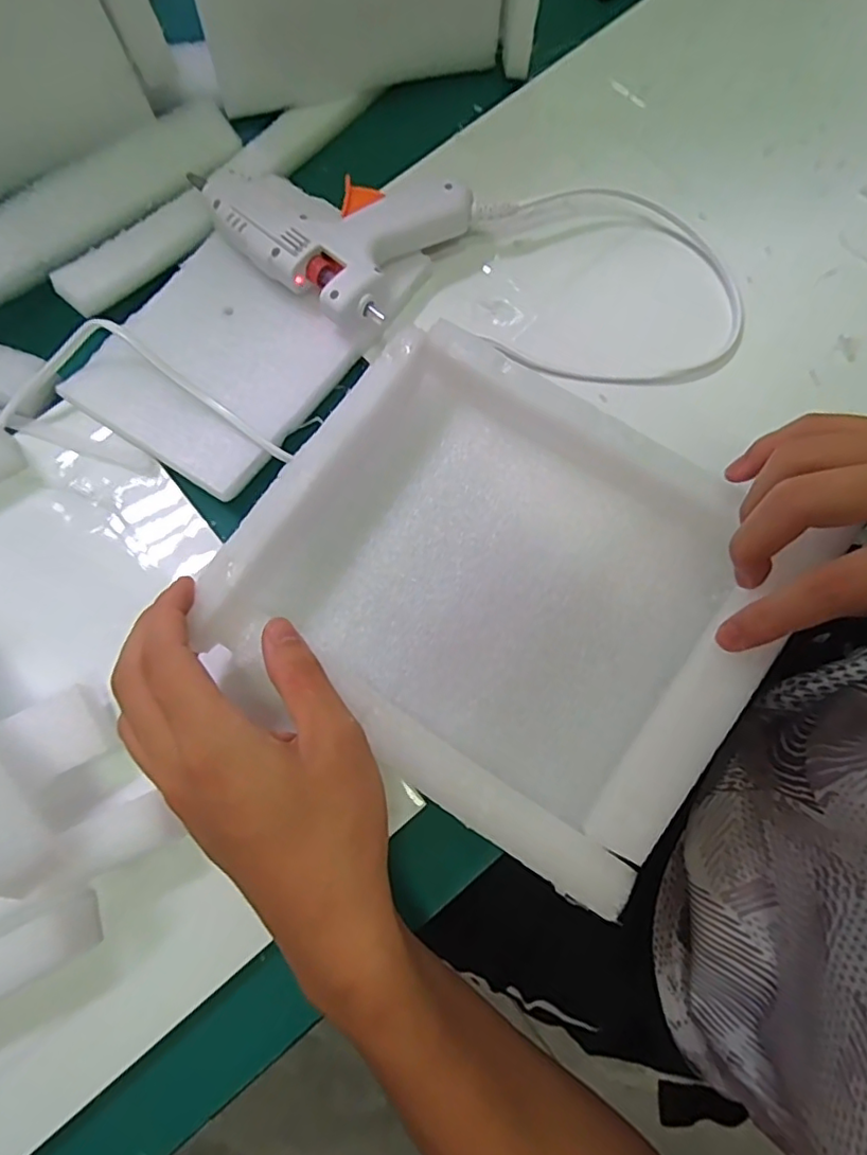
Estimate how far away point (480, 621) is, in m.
0.253
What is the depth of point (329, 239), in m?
0.331
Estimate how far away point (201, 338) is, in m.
0.332
